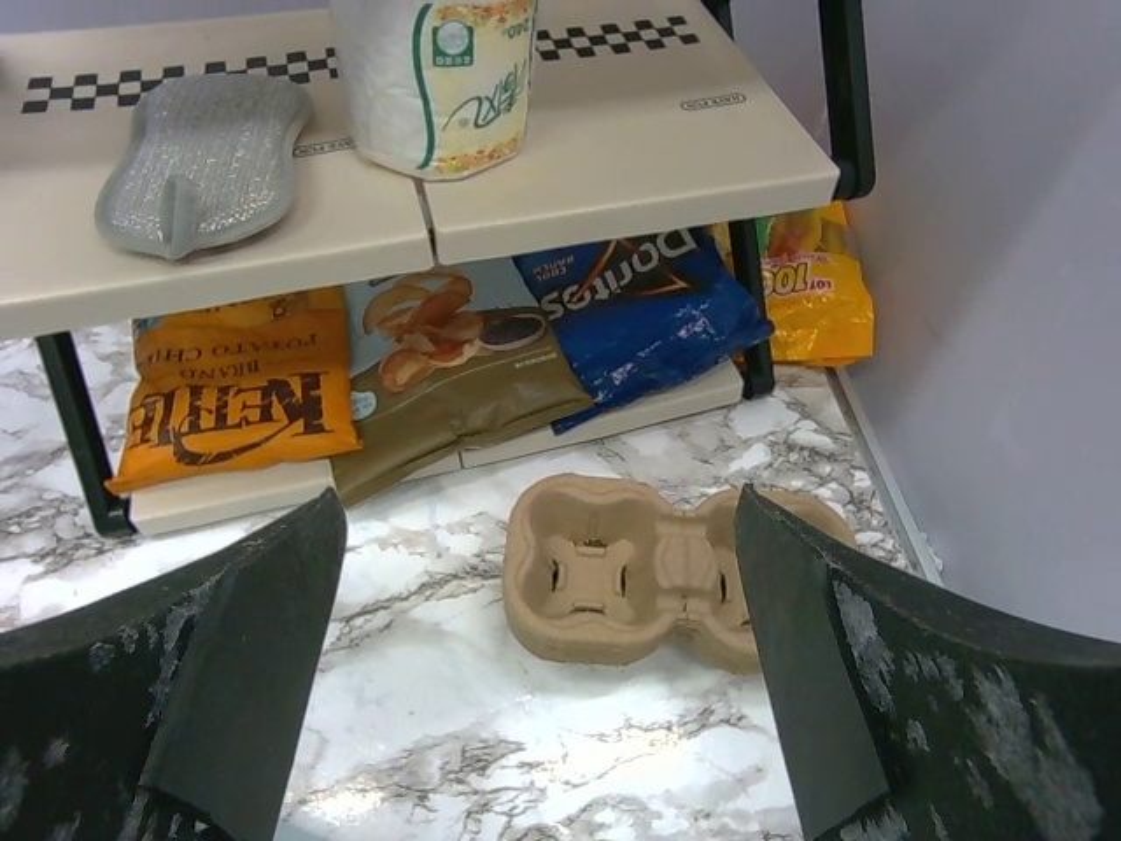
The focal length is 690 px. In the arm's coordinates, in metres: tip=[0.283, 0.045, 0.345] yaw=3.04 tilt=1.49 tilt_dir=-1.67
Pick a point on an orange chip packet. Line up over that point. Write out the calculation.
Orange chip packet: pixel (242, 389)
Where the gripper would land: (543, 771)
Gap right in the picture ~ -0.216 m
Gap up in the picture ~ 0.232 m
Picture right, in the arm's axes = (cos(yaw), sin(yaw)) = (cos(3.04), sin(3.04)) = (-0.995, 0.101)
Picture up, in the arm's axes = (-sin(yaw), cos(yaw)) = (-0.101, -0.995)
Move = gap right * picture right + gap up * picture up = -0.216 * (-0.995, 0.101) + 0.232 * (-0.101, -0.995) = (0.191, -0.253) m
Goal = tip + move = (0.283, 0.045) + (0.191, -0.253) = (0.474, -0.208) m
Length of the move = sqrt(0.191**2 + (-0.253)**2) = 0.317 m
Lined up before the move (within 0.02 m)? 0.317 >= 0.02, so no
